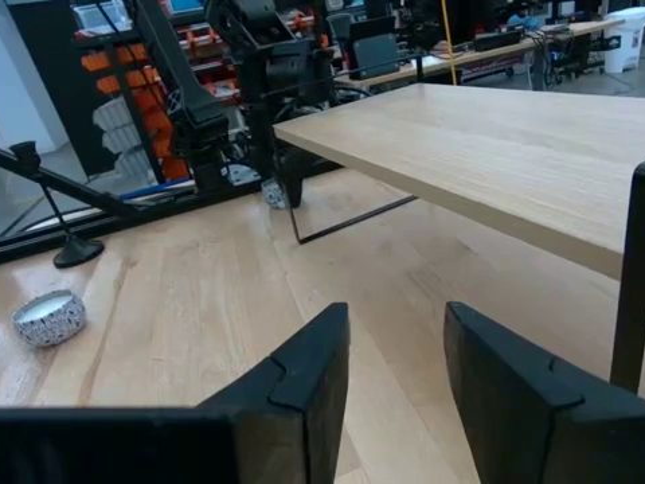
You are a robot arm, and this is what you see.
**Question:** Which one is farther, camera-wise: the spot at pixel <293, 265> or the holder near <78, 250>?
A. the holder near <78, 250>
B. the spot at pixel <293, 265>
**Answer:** A. the holder near <78, 250>

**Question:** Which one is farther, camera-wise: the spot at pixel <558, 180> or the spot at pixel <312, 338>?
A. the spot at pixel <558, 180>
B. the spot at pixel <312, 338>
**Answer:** A. the spot at pixel <558, 180>

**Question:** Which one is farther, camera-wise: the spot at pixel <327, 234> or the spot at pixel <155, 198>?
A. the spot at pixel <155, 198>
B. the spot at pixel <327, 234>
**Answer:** A. the spot at pixel <155, 198>

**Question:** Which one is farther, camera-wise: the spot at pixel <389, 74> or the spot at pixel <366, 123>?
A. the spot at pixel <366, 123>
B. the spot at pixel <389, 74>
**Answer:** B. the spot at pixel <389, 74>

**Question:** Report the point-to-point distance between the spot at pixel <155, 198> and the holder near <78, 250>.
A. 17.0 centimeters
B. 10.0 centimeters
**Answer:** A. 17.0 centimeters

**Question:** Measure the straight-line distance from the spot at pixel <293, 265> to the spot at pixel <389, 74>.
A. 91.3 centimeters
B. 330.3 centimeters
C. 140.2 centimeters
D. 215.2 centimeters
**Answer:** D. 215.2 centimeters

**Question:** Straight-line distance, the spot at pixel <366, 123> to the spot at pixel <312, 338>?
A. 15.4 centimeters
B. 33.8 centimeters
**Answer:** B. 33.8 centimeters

